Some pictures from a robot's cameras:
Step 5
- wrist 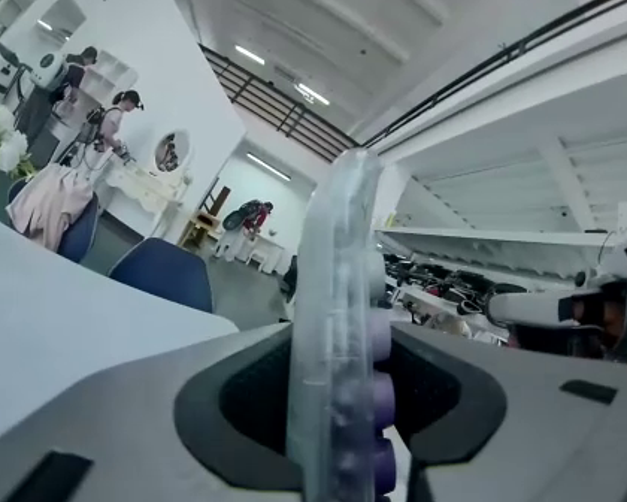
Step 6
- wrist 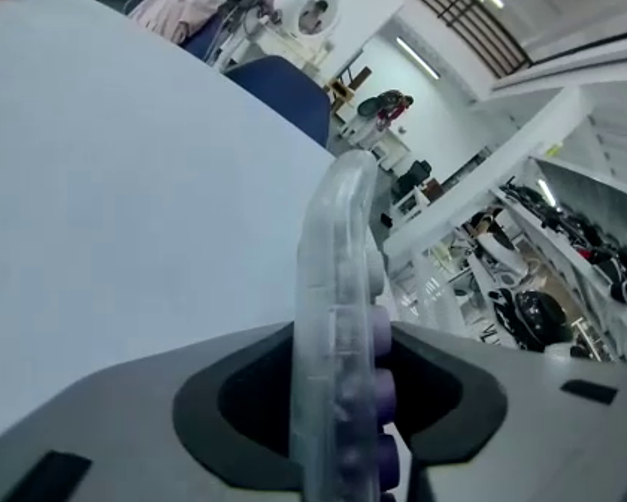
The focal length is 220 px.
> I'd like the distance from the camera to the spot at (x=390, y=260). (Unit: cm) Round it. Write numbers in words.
Two hundred seven centimetres
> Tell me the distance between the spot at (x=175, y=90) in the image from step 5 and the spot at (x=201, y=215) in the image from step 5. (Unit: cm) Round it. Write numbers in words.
One hundred eighty centimetres
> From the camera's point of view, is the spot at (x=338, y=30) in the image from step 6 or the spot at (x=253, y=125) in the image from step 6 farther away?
The spot at (x=338, y=30) in the image from step 6
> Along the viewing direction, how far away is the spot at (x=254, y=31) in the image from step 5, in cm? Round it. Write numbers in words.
Four hundred ninety-four centimetres
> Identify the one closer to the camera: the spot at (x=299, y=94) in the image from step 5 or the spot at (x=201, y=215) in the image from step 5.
The spot at (x=201, y=215) in the image from step 5
